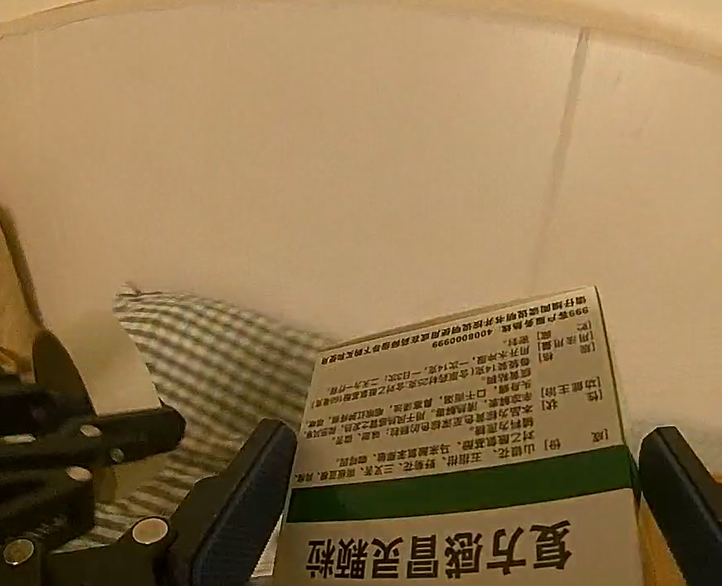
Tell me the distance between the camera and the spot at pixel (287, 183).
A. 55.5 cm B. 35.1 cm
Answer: A
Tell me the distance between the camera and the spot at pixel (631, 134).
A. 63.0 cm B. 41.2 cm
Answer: B
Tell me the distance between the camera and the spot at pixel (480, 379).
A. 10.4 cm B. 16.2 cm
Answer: A
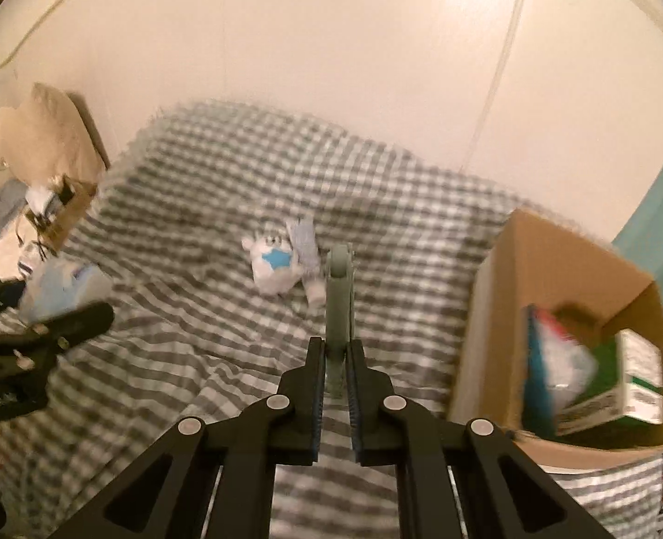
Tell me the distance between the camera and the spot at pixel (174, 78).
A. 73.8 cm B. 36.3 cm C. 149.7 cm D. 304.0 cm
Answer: B
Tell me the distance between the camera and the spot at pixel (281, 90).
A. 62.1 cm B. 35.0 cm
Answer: B
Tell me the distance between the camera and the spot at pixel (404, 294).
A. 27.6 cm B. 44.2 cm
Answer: A
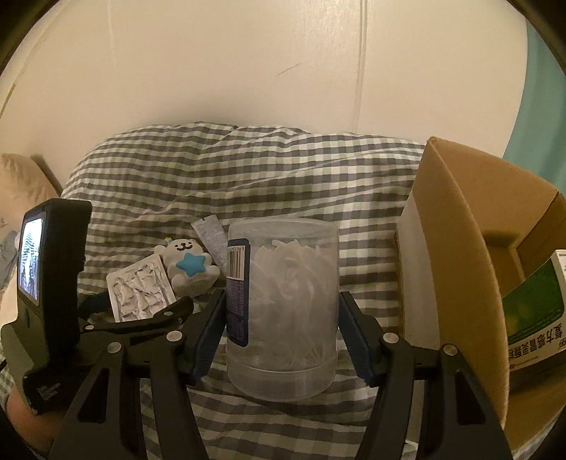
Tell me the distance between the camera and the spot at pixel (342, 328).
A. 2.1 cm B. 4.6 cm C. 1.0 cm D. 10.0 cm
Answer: D
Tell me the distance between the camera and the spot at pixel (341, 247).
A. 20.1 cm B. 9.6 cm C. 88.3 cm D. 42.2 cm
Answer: A
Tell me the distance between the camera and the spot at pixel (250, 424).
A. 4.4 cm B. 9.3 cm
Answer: B
